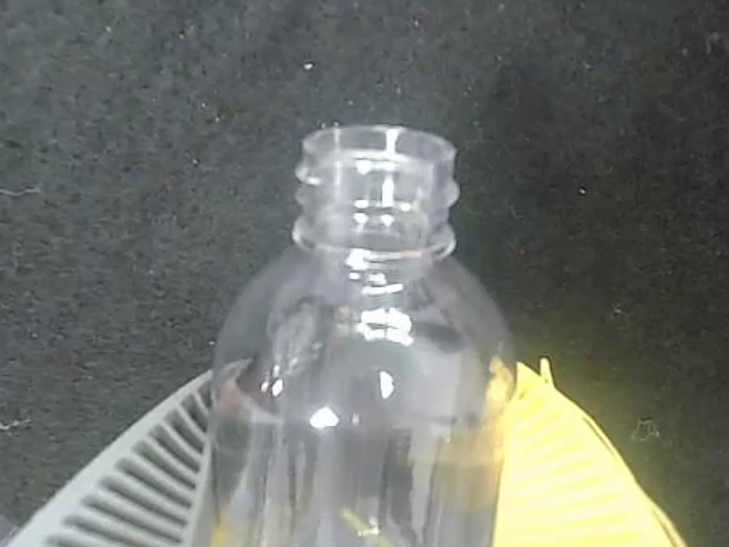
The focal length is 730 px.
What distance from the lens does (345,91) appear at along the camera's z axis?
14.8 cm

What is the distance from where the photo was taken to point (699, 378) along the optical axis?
0.561 ft

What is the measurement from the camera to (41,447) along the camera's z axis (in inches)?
7.29

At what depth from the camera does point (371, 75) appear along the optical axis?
0.146 metres

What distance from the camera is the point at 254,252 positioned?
0.532ft

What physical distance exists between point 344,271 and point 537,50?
0.073 meters

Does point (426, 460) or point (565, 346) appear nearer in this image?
point (426, 460)

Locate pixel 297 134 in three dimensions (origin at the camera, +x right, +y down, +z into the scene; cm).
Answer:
(-1.4, -2.9, 15.1)

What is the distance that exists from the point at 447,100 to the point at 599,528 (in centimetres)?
8.8

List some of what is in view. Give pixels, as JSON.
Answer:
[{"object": "clear open-necked bottle", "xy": [352, 444]}]

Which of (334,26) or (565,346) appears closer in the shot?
(334,26)

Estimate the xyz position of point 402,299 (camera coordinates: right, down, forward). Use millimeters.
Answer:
(5, 3, 98)

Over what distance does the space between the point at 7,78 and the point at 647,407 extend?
0.159 metres

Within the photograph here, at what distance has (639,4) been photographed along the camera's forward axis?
0.457 feet

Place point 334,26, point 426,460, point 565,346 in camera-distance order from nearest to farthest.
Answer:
point 426,460, point 334,26, point 565,346

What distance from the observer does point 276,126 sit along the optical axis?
15.1 cm

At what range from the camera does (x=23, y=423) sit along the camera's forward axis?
0.599 feet
